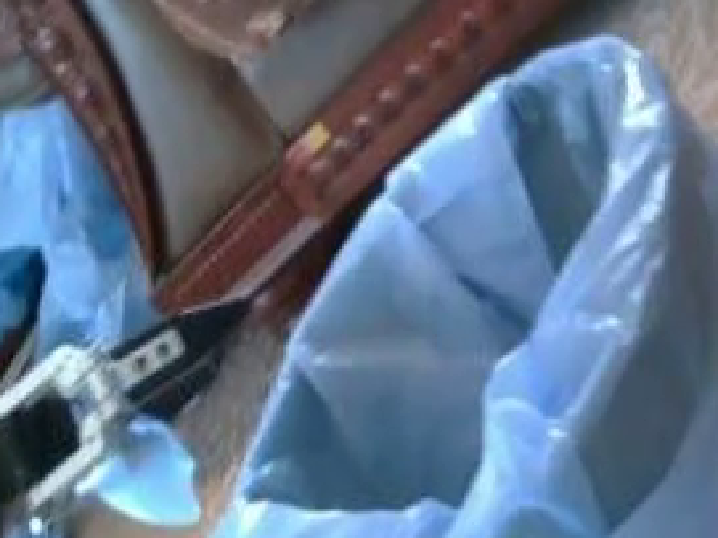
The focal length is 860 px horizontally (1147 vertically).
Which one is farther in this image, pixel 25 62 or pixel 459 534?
pixel 25 62

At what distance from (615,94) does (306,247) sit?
85.1 cm

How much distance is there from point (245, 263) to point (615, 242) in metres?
0.91

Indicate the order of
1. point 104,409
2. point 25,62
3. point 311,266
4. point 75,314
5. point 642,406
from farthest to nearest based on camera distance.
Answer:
1. point 75,314
2. point 311,266
3. point 25,62
4. point 104,409
5. point 642,406

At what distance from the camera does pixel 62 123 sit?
1.48m

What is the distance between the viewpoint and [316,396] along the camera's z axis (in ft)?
1.31

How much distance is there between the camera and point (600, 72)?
331 mm

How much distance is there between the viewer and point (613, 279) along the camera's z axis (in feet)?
0.80

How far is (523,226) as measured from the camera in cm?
38.7

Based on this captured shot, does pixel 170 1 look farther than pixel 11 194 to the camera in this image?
No

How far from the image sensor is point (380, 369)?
1.318ft

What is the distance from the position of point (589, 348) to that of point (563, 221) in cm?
15.0

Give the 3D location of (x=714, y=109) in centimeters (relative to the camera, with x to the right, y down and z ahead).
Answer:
(31.8, -11.0, 74.0)

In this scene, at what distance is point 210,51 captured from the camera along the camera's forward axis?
96.5 centimetres

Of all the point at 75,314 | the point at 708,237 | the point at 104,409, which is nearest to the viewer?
the point at 708,237

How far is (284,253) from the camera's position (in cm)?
112.3

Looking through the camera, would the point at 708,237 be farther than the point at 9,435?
No

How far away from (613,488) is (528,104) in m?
0.18

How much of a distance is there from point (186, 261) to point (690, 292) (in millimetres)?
968

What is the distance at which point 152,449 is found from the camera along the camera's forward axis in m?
0.41

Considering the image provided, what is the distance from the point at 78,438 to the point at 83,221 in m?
1.09

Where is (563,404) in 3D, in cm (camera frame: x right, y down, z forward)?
(5.7, 2.8, 23.4)

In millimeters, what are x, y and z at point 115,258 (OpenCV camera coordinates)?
(-353, -9, 1404)
